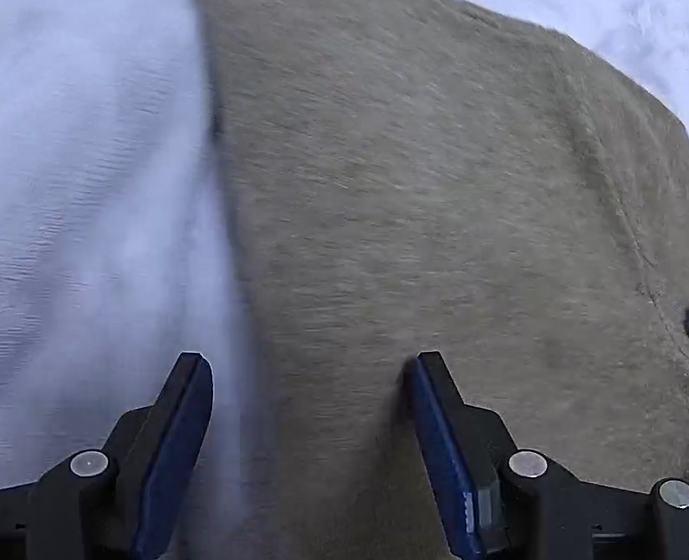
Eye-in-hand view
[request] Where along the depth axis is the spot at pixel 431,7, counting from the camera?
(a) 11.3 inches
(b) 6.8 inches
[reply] b
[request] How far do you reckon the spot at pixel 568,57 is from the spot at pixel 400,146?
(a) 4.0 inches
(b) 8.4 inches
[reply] a
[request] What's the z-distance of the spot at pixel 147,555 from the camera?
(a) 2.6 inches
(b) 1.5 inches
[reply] a
